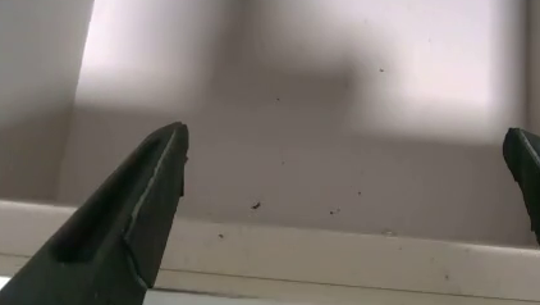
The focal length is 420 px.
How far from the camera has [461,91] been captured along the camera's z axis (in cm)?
35.5

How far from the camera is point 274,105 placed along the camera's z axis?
361 millimetres

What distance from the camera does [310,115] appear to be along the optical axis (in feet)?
1.173

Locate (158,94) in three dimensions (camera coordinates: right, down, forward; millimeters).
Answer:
(-94, -50, 370)

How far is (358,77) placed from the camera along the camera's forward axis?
36.4 centimetres

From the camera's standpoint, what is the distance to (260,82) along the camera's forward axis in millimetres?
364

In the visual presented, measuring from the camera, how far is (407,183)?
331 millimetres

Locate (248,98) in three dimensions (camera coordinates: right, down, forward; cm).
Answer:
(-1.7, -4.7, 36.2)

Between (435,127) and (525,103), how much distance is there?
0.088 metres

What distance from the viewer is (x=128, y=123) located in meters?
0.369

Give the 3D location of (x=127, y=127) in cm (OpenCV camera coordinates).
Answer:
(-11.8, -2.1, 36.9)

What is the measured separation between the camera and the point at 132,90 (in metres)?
0.369

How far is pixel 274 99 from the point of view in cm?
36.3
